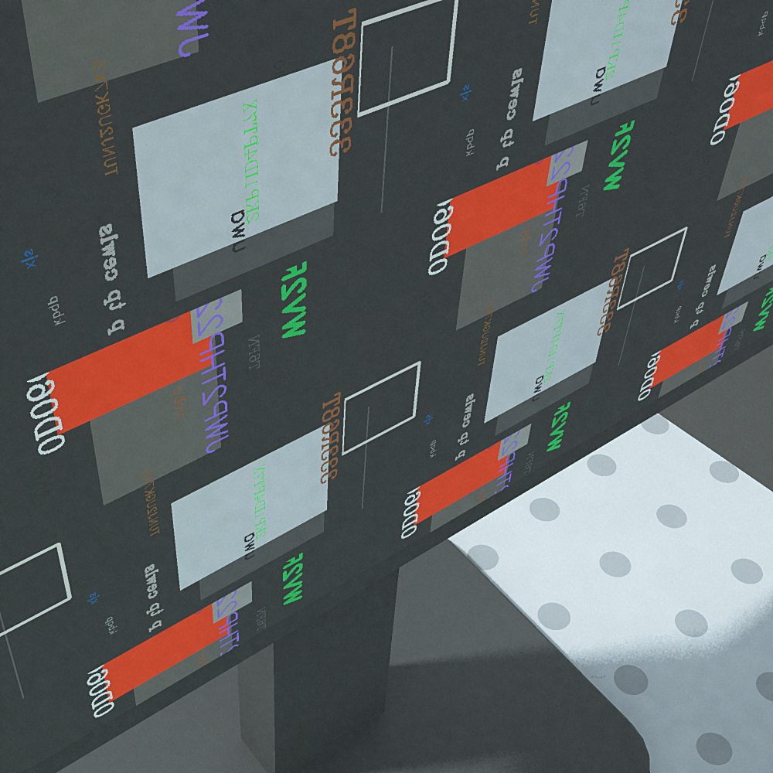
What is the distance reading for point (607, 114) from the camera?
0.343m

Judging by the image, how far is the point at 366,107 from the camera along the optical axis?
0.922 feet

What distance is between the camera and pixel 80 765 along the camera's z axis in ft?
1.621

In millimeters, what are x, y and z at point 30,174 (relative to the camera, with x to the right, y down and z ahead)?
(-67, -40, 234)

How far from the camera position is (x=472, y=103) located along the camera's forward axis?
0.304m

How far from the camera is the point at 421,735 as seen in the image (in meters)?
0.512

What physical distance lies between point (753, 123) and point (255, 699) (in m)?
0.273

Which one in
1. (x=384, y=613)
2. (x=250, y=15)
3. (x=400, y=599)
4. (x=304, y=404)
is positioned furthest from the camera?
(x=400, y=599)

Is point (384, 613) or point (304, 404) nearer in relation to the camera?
point (304, 404)

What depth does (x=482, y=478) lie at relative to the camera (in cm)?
42.6

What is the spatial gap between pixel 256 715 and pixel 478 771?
0.096 m

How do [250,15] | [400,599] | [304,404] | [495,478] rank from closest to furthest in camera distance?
[250,15]
[304,404]
[495,478]
[400,599]

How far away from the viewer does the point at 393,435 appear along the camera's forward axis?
373mm

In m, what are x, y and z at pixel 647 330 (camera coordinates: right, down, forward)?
(0.092, -0.020, 0.438)

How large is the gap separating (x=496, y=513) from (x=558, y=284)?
0.819ft

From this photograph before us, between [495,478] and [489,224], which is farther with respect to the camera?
[495,478]

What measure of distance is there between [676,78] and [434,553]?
0.287 metres

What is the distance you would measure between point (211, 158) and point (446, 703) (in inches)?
12.82

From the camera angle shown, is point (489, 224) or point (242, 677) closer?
point (489, 224)

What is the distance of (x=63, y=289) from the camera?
25.6cm

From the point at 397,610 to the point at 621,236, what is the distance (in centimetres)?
23.4

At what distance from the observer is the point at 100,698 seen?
1.172 feet

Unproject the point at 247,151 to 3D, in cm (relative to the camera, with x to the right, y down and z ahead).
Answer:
(-3.0, -5.1, 26.6)
